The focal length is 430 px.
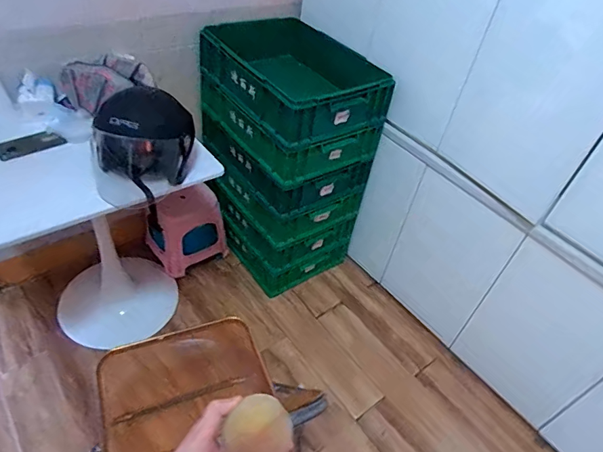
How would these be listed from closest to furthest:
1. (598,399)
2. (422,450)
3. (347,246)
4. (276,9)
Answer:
(598,399), (422,450), (276,9), (347,246)

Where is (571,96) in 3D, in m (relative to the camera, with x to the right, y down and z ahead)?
(0.663, -0.319, 1.053)

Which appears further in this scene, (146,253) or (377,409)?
(146,253)

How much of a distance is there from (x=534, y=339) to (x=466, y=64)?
36.07 inches

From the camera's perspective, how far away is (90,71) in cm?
115.0

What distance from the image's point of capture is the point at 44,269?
1.432m

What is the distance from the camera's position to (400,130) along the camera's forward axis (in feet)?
4.922

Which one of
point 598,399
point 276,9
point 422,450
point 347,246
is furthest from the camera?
point 347,246

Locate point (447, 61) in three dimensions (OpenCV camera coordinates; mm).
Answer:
(448, -506, 1316)

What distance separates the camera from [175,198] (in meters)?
1.696

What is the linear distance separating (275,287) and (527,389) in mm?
968

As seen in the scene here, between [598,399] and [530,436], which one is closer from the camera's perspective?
[598,399]

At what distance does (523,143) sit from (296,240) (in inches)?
32.16

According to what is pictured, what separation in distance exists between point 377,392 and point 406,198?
706mm

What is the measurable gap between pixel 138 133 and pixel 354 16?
96.8 centimetres

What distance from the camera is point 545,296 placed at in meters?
1.376

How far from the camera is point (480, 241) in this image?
1.438 meters

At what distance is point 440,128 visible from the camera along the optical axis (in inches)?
53.90

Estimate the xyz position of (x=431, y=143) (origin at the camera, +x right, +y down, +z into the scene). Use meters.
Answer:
(0.425, -0.270, 1.405)

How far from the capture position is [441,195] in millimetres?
1483

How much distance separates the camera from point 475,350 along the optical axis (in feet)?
5.289

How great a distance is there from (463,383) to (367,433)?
423 mm

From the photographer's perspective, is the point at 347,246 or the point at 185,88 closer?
the point at 185,88
